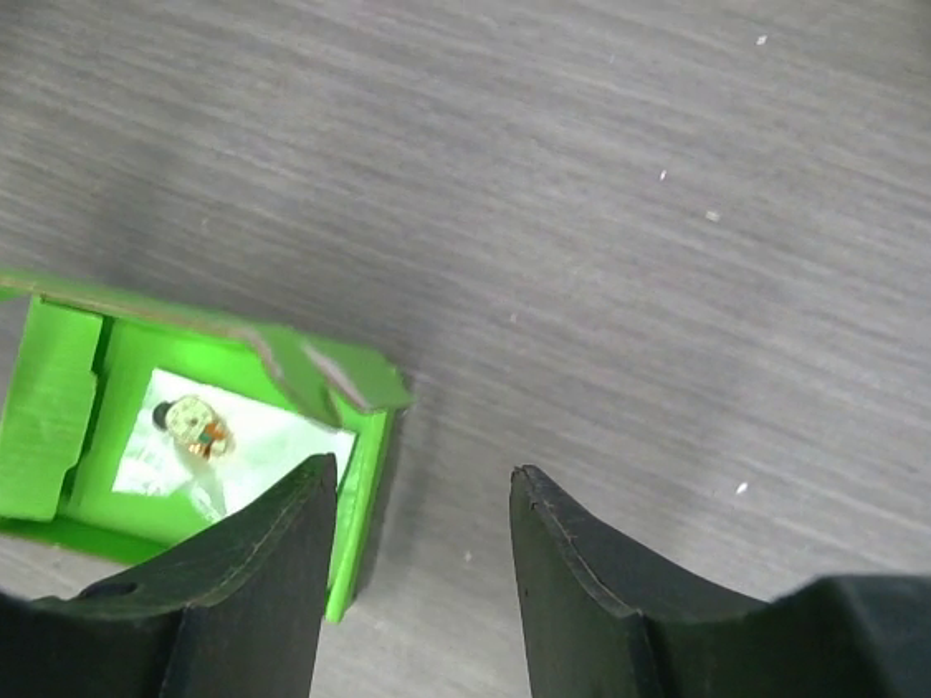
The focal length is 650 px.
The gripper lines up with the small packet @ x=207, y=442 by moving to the left.
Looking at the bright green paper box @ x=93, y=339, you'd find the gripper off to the right in this shot.
